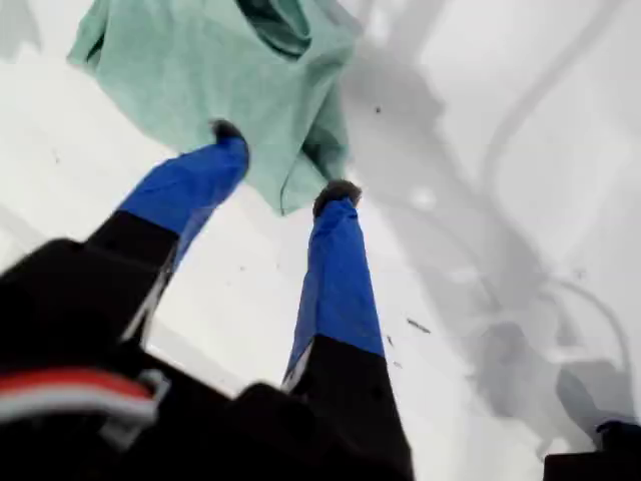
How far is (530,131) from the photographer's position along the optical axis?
0.747ft

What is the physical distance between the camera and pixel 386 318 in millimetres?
311

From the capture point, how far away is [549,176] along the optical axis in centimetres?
23.2

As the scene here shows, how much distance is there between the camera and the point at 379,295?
0.308 meters
